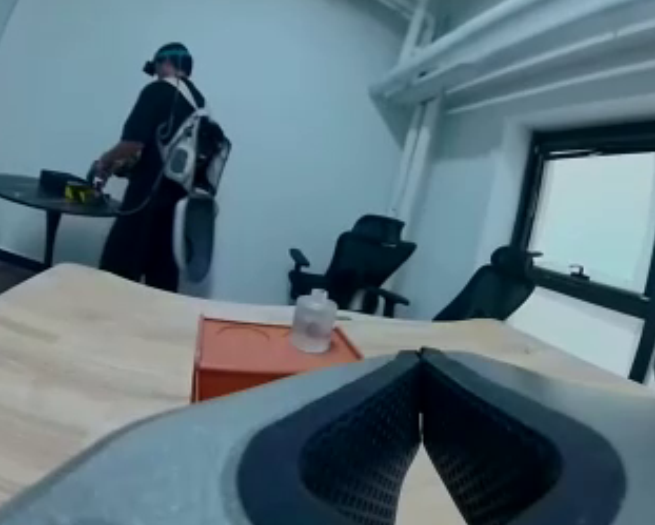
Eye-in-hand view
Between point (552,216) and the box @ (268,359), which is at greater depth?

point (552,216)

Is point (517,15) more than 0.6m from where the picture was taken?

yes

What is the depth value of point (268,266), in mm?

about 2334mm

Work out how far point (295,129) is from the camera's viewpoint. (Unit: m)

about 2.162m

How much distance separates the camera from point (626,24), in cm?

about 63.5cm

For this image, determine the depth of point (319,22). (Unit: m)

about 1.999m

